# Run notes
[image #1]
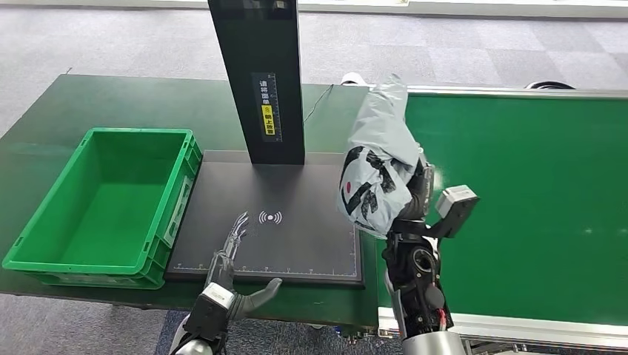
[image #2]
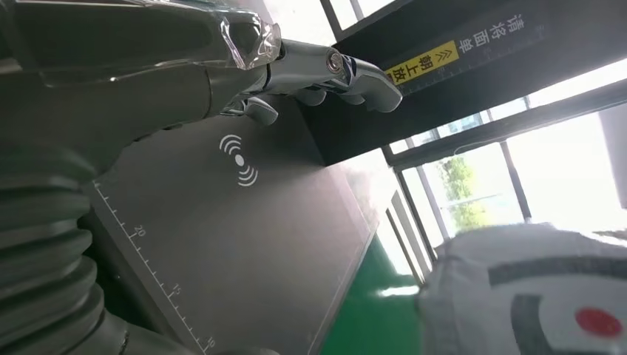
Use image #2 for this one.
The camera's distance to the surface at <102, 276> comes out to 171 millimetres.
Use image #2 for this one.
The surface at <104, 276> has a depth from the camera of 171 millimetres.
